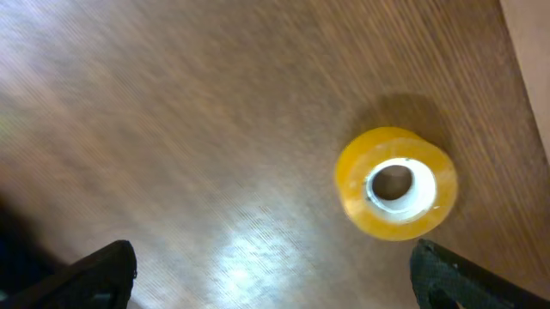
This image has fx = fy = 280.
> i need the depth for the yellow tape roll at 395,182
Approx. 154 mm.
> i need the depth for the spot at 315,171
Approx. 153 mm.
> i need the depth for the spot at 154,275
Approx. 182 mm.
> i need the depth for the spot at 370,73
Approx. 134 mm.
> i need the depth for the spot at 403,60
Approx. 132 mm.
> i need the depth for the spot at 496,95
Approx. 136 mm.
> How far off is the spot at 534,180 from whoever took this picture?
Approx. 151 mm.
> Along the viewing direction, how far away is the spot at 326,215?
Approx. 162 mm.
